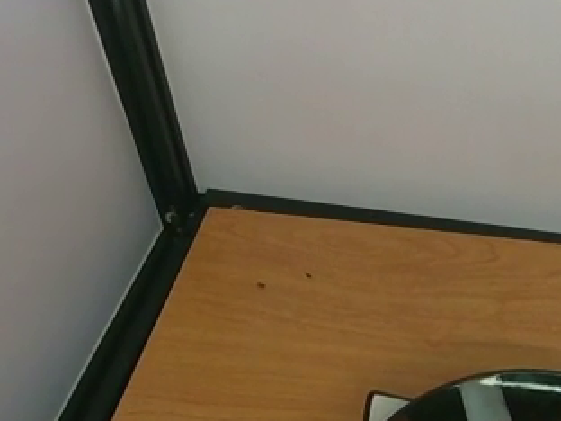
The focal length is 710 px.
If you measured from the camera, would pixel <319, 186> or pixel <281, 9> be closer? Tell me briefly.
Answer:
Pretty sure it's pixel <281, 9>.
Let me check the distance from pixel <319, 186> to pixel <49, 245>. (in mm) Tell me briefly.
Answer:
The distance is about 224 millimetres.
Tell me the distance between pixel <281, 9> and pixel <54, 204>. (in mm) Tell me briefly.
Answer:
Approximately 206 millimetres.
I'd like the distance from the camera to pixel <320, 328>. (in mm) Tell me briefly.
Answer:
499 millimetres or so.
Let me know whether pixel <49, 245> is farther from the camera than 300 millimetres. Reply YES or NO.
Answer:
YES
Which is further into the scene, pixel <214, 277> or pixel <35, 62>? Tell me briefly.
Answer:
Pixel <214, 277> is the farther one.
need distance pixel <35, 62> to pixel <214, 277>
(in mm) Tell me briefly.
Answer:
Around 204 millimetres.
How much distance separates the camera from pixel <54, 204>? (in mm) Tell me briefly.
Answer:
It's about 487 millimetres away.
